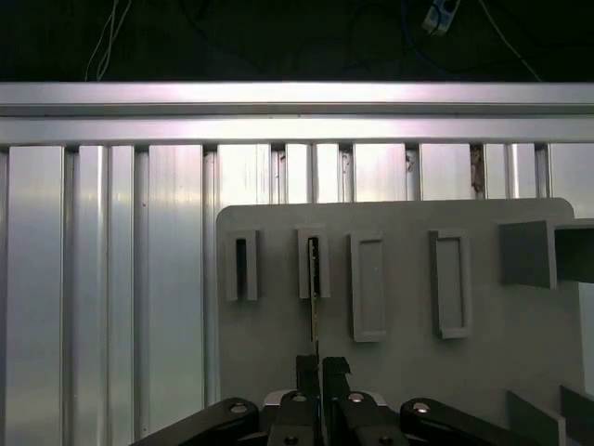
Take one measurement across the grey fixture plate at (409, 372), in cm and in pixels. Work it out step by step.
Actual span ~ 20.6 cm
Edges: (219, 318), (578, 310)
Span in pixels = sqrt((578 - 219)**2 + (318 - 310)**2) = 359 px
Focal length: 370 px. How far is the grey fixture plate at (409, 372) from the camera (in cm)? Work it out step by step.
Distance from the camera = focal length * actual span / span in pixels = 370 * 20.6 / 359 = 21.2 cm
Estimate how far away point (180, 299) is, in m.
0.210
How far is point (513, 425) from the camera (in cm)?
19.9
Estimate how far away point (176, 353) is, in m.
0.208
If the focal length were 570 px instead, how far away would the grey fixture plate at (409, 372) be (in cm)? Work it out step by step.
Distance from the camera = focal length * actual span / span in pixels = 570 * 20.6 / 359 = 32.7 cm
